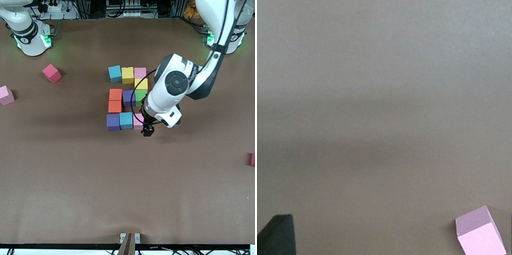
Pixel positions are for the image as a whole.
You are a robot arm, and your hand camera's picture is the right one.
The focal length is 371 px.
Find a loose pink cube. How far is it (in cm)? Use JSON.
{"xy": [480, 237], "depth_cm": 58.5}
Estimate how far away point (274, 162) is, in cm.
63.5
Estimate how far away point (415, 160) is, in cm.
63.4
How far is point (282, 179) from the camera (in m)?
0.638
